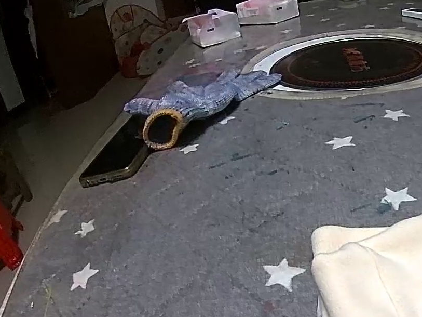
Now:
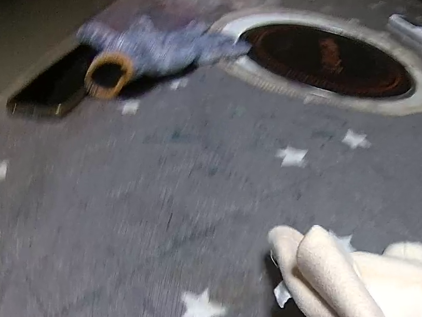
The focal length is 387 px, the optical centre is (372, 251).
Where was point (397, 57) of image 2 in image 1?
[418, 42]
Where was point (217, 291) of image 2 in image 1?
[294, 256]
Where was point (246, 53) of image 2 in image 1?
[279, 81]
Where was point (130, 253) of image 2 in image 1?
[214, 249]
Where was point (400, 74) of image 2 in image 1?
out of view
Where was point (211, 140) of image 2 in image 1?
[266, 150]
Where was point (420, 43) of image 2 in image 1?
out of view
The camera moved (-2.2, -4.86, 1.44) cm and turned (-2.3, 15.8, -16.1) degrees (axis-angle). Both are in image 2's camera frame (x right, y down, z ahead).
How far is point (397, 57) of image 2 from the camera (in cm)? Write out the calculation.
In image 1: (418, 42)
Lens distortion: too large to triangulate
Depth ≈ 52.6 cm
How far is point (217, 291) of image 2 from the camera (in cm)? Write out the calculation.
In image 1: (294, 256)
Lens distortion: too large to triangulate
Depth ≈ 19.3 cm
